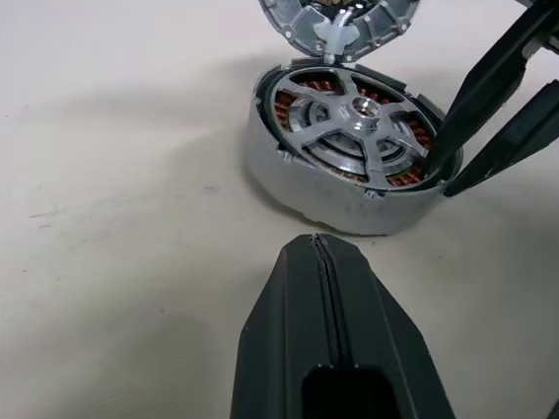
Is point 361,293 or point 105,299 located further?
point 105,299

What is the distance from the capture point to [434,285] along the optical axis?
14.2cm

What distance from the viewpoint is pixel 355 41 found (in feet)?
0.597

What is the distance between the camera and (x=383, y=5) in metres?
0.172

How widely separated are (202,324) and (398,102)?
0.138 meters

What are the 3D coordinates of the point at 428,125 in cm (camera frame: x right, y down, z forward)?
(6.9, -3.9, 17.9)

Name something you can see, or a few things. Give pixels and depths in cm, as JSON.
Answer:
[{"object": "spoked rotor", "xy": [354, 124], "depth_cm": 16.4}]

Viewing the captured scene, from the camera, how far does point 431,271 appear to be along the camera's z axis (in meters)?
0.147

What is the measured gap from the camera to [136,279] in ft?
0.431

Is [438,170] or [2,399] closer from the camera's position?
[2,399]

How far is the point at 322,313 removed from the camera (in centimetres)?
6.4

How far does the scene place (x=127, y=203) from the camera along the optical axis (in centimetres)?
15.9

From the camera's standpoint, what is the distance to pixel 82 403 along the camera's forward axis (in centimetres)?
10.1

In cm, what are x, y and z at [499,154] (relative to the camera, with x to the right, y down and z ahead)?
(8.1, -2.0, 14.2)

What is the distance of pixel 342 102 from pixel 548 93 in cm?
7.7

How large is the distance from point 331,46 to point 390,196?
84 mm

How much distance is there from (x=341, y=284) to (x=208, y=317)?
0.065 meters
